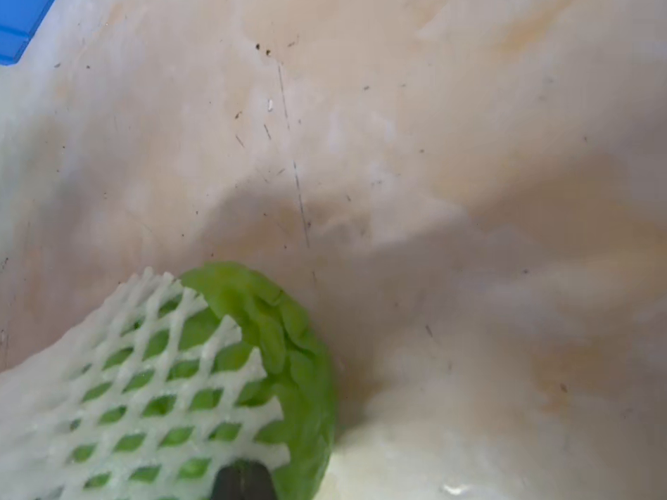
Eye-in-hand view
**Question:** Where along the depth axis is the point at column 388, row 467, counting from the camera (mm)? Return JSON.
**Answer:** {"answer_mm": 143}

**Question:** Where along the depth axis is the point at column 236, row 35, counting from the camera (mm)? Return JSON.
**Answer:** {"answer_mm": 168}

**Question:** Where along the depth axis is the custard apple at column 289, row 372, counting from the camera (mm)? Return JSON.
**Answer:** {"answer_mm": 124}

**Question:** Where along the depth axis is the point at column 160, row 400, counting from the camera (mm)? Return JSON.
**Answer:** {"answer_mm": 108}

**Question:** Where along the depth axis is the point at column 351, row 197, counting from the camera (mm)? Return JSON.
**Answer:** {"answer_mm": 146}

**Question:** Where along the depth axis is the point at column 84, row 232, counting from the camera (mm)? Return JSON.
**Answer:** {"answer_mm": 224}

